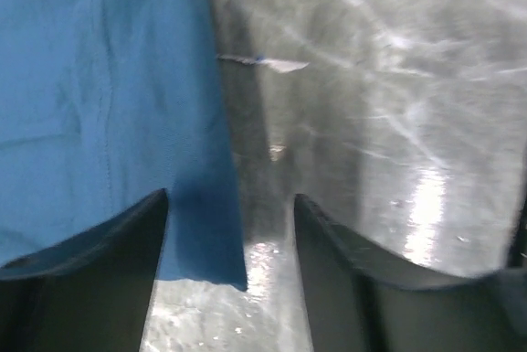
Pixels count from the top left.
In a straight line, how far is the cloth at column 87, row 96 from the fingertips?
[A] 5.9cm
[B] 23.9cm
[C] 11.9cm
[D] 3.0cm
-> [C] 11.9cm
